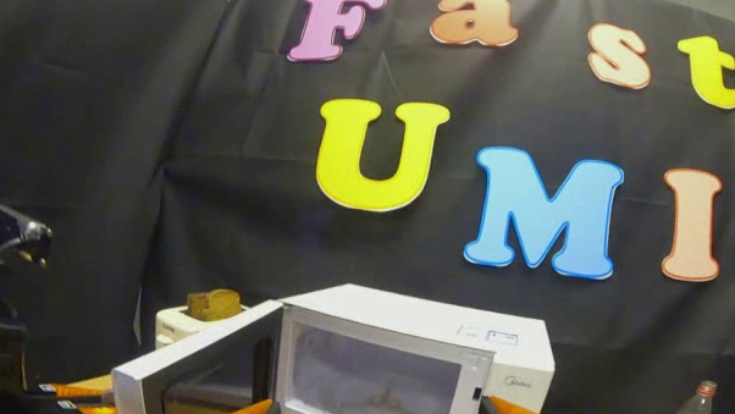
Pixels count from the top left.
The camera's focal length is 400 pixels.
I want the one farther from the camera, pixel x=540, y=263 or pixel x=336, y=299. Format: JSON
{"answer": "pixel x=540, y=263"}

Next: pixel x=706, y=271 or pixel x=175, y=177, which is closer to the camera? Format: JSON
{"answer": "pixel x=706, y=271"}

Report the depth value at pixel x=595, y=309. Report lengths in m. Format: JSON
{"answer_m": 0.729}

Pixel x=454, y=271 is how far from the camera? Report lengths in m. Format: JSON
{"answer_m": 0.856}

Tell me the distance from the viewpoint to pixel x=231, y=115. Report lengths in m. Format: JSON
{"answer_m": 1.079}

Measure pixel x=175, y=177 to pixel x=336, y=299, straight line. Report lengths in m. Format: JSON
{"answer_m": 0.729}

